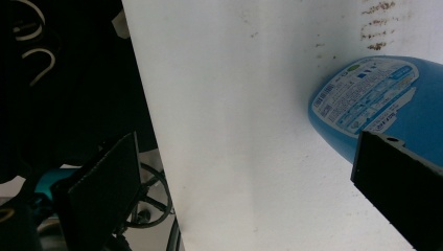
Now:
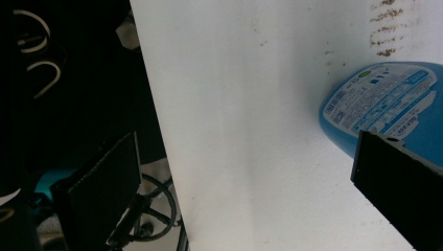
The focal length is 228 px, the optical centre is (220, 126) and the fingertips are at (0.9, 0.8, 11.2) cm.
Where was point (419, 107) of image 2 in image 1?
[399, 103]
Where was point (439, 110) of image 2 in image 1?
[416, 106]
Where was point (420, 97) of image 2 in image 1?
[401, 93]
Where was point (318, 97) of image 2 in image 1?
[307, 90]
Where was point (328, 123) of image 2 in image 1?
[316, 117]
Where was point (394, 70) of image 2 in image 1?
[381, 65]
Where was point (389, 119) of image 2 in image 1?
[370, 114]
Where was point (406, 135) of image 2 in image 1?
[385, 130]
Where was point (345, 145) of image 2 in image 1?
[330, 139]
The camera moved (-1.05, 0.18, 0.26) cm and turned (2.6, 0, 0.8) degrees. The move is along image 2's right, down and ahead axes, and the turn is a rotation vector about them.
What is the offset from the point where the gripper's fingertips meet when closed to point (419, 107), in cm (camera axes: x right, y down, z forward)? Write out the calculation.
Same point in image 1: (399, 103)
Lens distortion: small
With the camera's turn undone = (399, 103) rotated by (-2.6, 0, -0.8) degrees = (398, 111)
Disparity in x = 398 - 419 = -21 px
Pixels from centre = 398 - 220 = 178 px
Depth = (focal length · move right - pixels from centre · move ahead) / disparity = (228 · (-1.05) - 178 · 0.26) / (-21) = (-239.4 - 46.28) / (-21) = -285.68 / (-21) = 13.6 cm
Right of the camera = (x - centre x) · depth / focal length = (419 - 220) · 13.6 / 228 = 11.9 cm
Down from the camera = (y - centre y) · depth / focal length = (107 - 126) · 13.6 / 228 = -1.1 cm
From the fingertips = (right, down, depth) - fingertips = (11.9, -1.1, 13.6) - (0.9, 0.8, 11.2) = (11.0, -1.9, 2.4) cm
Between the fingers? no
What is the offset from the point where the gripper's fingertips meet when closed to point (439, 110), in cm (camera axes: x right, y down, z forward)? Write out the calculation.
Same point in image 1: (416, 106)
Lens distortion: small
With the camera's turn undone = (416, 106) rotated by (-2.6, 0, -0.8) degrees = (415, 114)
Disparity in x = 415 - 439 = -24 px
Pixels from centre = 415 - 220 = 195 px
Depth = (focal length · move right - pixels from centre · move ahead) / disparity = (228 · (-1.05) - 195 · 0.26) / (-24) = (-239.4 - 50.7) / (-24) = -290.1 / (-24) = 12.1 cm
Right of the camera = (x - centre x) · depth / focal length = (439 - 220) · 12.1 / 228 = 11.6 cm
Down from the camera = (y - centre y) · depth / focal length = (110 - 126) · 12.1 / 228 = -0.8 cm
From the fingertips = (right, down, depth) - fingertips = (11.6, -0.8, 12.1) - (0.9, 0.8, 11.2) = (10.7, -1.6, 0.9) cm
Between the fingers? no
